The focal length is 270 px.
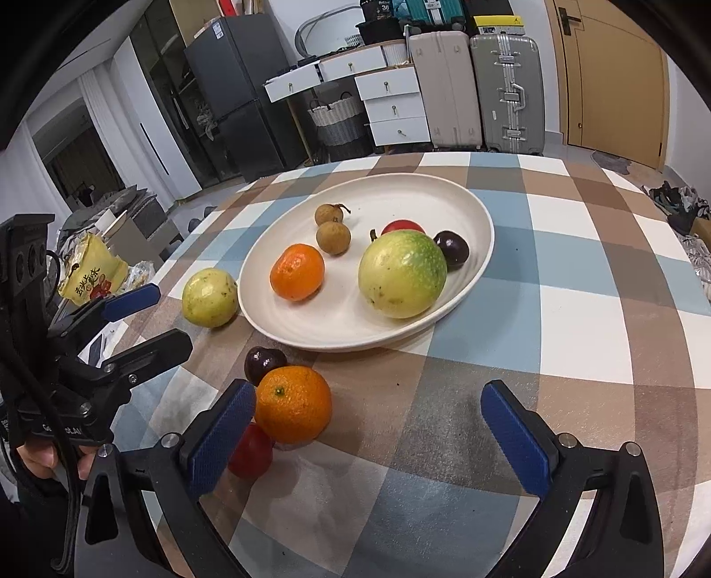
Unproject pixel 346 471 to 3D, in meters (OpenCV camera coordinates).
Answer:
(-0.011, 0.082, 0.119)

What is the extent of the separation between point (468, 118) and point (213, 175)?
236.1 centimetres

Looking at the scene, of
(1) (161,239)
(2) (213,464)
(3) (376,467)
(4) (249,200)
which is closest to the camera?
(2) (213,464)

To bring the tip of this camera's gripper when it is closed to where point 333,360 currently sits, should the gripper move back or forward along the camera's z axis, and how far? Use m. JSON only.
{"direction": "forward", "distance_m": 0.034}

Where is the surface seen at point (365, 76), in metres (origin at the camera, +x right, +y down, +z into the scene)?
(-0.018, -1.266, 1.089)

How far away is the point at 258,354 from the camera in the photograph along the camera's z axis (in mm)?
152

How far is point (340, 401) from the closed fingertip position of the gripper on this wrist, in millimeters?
28

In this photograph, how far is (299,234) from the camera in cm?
25.6

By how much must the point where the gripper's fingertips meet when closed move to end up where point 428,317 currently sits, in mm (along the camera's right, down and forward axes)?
(28, -32, 1)

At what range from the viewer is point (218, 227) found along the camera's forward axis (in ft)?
1.21

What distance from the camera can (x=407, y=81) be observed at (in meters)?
1.06

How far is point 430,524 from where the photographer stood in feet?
0.30

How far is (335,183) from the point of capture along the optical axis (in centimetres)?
33.6

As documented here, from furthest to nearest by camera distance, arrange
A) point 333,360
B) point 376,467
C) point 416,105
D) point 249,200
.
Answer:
point 416,105
point 249,200
point 333,360
point 376,467

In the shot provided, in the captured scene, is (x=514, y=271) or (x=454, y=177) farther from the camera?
(x=454, y=177)

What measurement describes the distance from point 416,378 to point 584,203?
246 millimetres

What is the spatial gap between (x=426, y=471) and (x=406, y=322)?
8.5cm

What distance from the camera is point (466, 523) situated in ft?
0.29

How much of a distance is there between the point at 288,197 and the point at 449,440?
1.177ft

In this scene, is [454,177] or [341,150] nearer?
[454,177]

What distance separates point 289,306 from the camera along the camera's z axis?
0.653ft

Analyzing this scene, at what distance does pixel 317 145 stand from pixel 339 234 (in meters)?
1.99

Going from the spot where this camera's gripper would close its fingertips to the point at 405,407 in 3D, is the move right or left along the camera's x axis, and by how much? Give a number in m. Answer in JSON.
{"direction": "right", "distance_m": 0.018}

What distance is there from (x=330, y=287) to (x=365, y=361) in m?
0.07

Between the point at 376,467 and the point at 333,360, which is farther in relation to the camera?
the point at 333,360

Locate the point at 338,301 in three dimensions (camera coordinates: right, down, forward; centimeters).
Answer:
(-2.1, -0.4, 19.0)

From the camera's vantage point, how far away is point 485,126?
1109 millimetres
